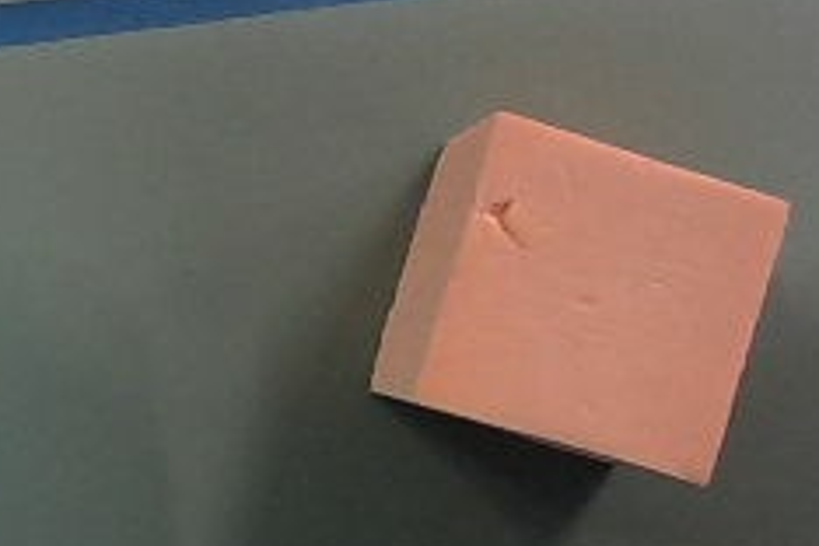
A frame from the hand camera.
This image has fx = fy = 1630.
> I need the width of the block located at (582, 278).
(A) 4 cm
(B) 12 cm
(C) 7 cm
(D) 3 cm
(C)
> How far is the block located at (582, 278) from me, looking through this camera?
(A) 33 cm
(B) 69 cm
(A)
